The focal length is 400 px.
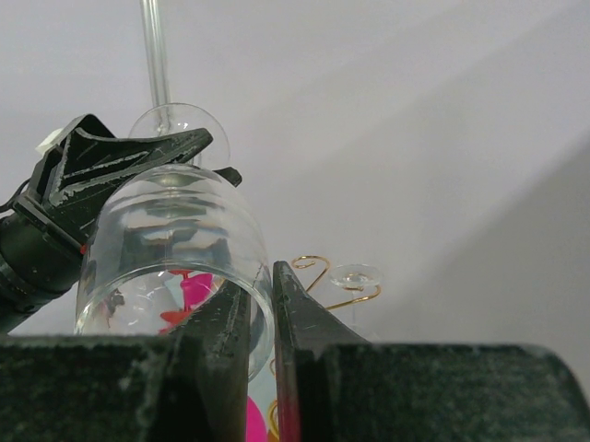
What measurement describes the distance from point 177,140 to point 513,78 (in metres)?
0.65

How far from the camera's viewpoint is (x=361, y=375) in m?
0.03

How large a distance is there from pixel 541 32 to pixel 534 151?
0.18 metres

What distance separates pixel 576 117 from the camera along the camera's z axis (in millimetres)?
651

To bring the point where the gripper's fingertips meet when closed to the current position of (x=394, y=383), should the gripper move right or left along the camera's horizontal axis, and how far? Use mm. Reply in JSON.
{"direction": "right", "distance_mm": 21}

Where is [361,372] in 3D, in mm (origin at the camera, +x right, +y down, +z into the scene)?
(5, 12, 33)

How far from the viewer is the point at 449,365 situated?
0.03 m

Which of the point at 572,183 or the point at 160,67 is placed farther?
the point at 160,67

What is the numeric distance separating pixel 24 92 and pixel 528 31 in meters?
0.83

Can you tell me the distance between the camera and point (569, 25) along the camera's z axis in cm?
62.2

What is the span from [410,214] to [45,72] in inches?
28.75

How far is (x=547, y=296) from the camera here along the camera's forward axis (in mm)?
738

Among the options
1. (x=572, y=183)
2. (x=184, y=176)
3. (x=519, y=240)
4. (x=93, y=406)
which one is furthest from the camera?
(x=519, y=240)

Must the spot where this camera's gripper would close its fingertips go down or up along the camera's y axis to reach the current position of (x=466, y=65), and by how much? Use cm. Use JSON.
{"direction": "up", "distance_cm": 27.7}

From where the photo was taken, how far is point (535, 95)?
2.175 feet

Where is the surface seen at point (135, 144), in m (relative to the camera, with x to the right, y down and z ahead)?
(-0.088, -0.043, 0.213)

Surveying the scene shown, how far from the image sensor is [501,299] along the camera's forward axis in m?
0.77

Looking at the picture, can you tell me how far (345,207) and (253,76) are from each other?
0.34 meters

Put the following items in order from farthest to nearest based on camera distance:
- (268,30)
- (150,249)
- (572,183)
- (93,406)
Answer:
(268,30)
(572,183)
(150,249)
(93,406)

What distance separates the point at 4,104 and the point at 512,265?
928 mm

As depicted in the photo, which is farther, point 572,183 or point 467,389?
point 572,183

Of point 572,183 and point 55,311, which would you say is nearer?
point 572,183

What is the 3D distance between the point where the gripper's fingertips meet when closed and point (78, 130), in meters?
0.17

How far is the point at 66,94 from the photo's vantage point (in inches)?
28.44

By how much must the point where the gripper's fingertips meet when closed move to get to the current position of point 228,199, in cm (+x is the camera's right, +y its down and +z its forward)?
(-1.3, -2.6, 0.2)

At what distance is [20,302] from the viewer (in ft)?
0.73

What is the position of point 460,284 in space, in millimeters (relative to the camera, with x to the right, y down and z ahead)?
(317, 122, 792)
